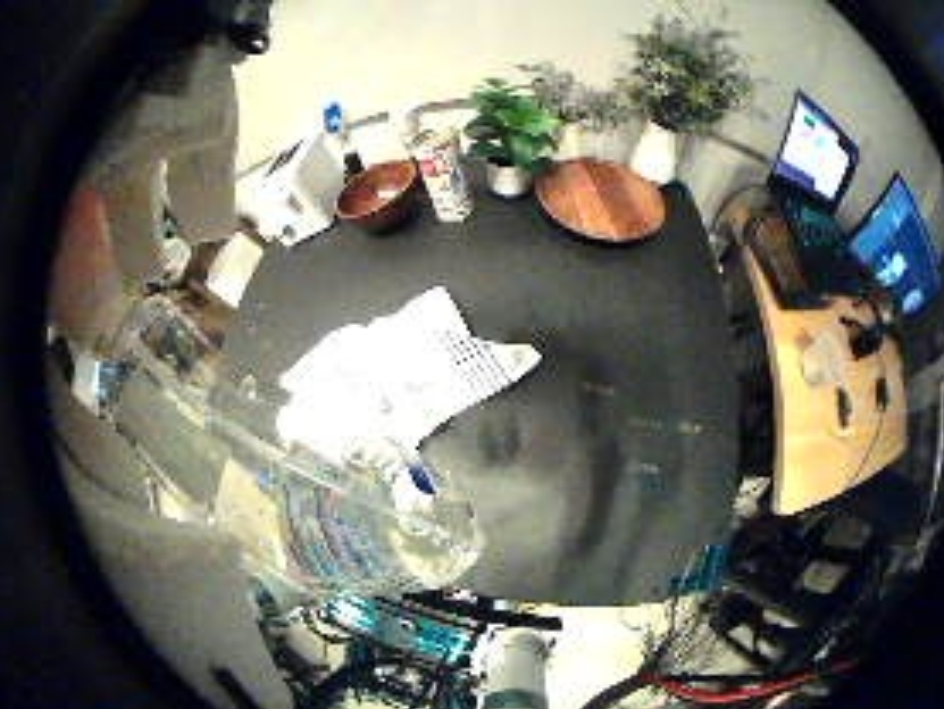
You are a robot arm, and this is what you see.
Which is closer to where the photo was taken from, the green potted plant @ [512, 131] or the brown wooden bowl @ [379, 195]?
green potted plant
